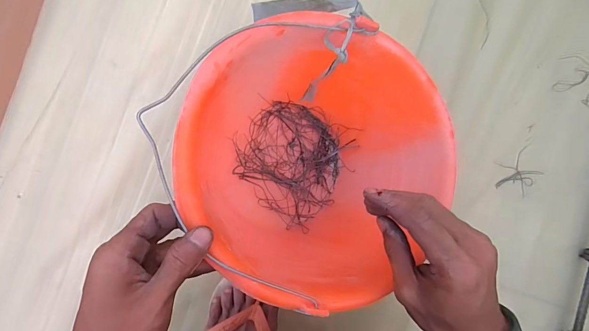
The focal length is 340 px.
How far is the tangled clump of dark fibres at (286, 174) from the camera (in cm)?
42.3
